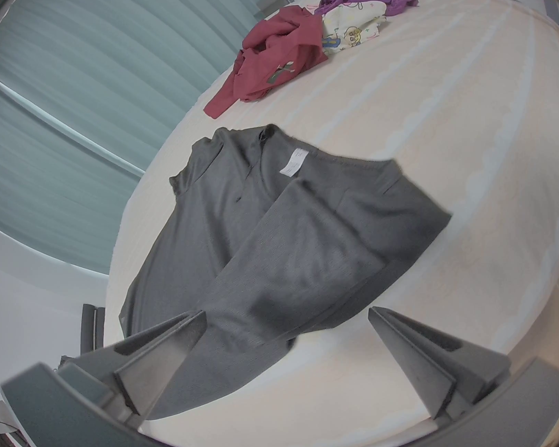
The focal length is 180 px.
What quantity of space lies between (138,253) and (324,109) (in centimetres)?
58.4

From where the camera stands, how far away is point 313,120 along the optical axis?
7.91 inches

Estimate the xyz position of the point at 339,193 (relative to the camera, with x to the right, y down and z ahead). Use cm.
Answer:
(4.9, -2.4, 14.1)

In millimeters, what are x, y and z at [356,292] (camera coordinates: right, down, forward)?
(50, 45, 106)

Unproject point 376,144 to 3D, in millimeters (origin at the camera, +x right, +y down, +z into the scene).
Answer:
(87, -71, 140)

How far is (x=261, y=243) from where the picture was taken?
6.51 inches

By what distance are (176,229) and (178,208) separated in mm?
47

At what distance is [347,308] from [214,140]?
0.361 meters

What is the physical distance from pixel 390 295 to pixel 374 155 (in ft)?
0.372

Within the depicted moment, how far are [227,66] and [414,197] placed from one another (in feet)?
5.559

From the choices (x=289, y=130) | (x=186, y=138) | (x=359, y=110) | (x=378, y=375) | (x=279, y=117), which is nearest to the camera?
(x=378, y=375)

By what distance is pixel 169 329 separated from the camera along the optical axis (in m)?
0.061

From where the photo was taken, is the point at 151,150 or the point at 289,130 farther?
the point at 151,150

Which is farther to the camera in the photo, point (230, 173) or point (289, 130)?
point (230, 173)

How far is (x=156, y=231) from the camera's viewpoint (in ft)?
1.302

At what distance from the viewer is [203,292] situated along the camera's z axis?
0.196 meters

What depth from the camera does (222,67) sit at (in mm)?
1112

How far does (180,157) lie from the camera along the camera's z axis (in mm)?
522

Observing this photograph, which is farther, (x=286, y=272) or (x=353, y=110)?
(x=353, y=110)

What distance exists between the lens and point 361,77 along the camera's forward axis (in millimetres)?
182

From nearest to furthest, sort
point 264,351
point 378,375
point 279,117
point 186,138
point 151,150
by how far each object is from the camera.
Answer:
point 378,375, point 264,351, point 279,117, point 186,138, point 151,150

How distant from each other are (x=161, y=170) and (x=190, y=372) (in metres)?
0.755

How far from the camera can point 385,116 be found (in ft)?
0.473
